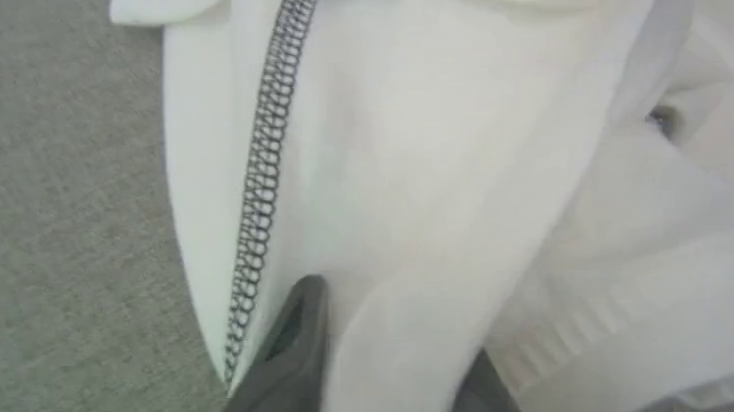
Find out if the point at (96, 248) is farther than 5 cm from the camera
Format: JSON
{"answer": true}

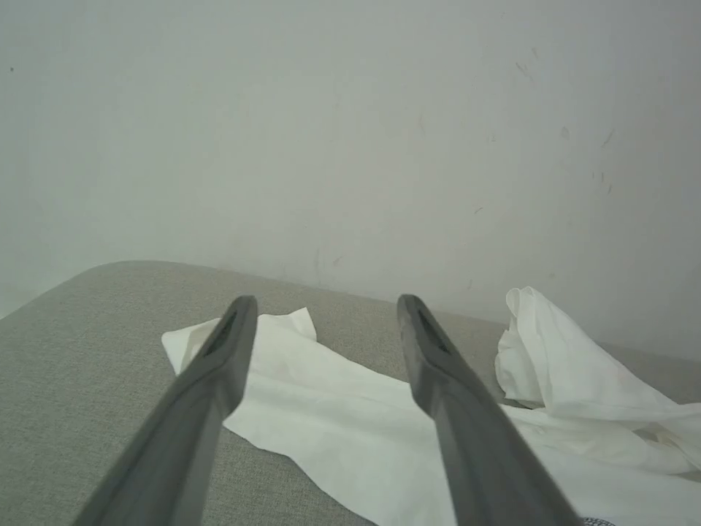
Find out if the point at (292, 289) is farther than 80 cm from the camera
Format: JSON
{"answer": false}

